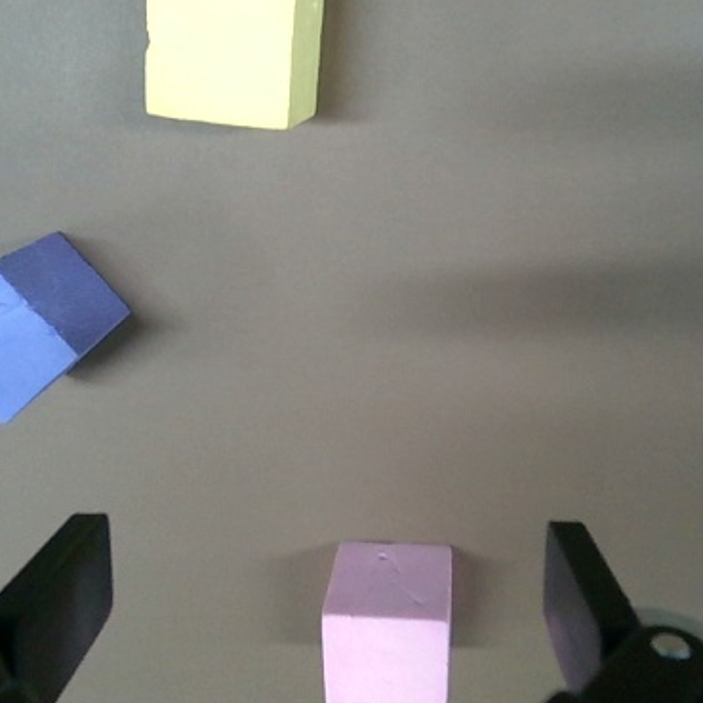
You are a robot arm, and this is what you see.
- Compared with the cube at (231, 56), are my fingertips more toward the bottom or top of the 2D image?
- Bottom
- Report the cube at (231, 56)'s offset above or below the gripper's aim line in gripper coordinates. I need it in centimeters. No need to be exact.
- 14 centimeters up
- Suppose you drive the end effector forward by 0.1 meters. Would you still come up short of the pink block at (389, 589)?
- Yep
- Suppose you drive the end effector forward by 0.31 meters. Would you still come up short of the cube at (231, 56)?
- Nope
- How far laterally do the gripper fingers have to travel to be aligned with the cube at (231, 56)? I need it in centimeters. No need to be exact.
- 5 centimeters to the left
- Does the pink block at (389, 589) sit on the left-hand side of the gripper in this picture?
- Nope
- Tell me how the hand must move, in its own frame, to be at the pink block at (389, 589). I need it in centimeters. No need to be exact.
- 2 centimeters to the right, 12 centimeters down, 21 centimeters forward
